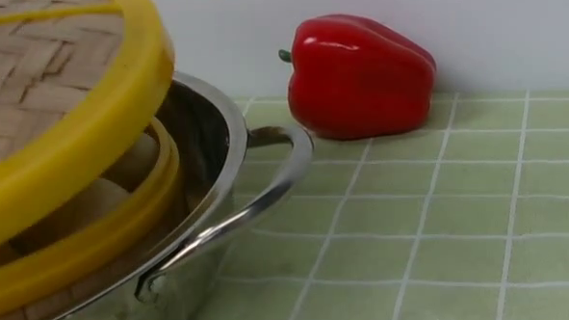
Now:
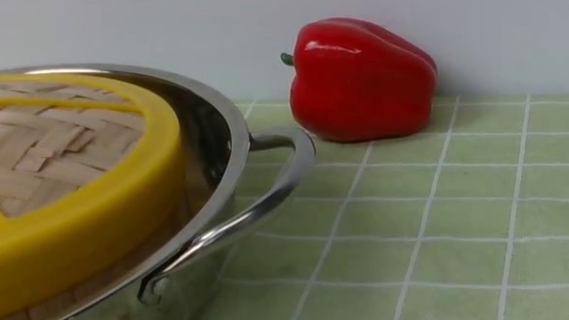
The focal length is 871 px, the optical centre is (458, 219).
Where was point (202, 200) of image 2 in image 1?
[200, 198]
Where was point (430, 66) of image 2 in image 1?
[429, 63]
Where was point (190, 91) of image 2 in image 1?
[187, 87]
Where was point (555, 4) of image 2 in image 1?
[554, 0]
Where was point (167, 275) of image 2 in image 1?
[164, 272]
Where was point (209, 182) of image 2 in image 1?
[206, 179]
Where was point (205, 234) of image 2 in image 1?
[202, 231]
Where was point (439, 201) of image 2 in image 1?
[438, 199]
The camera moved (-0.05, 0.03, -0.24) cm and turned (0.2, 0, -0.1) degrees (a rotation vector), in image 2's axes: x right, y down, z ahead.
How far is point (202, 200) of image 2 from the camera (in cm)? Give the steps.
Match in image 1: (200, 198)
Lens distortion: small
With the camera's turn undone = (200, 198) rotated by (-0.2, 0, 0.1) degrees = (200, 201)
Shift in x = 200 - 202 = -2 px, too small to triangulate
Depth by eye ≈ 39.1 cm
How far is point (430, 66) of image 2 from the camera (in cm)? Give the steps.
Match in image 1: (429, 63)
Lens distortion: small
With the camera's turn undone = (429, 63) rotated by (-0.2, 0, 0.1) degrees = (429, 66)
Shift in x = 429 - 430 = -1 px, too small to triangulate
Depth by eye ≈ 53.9 cm
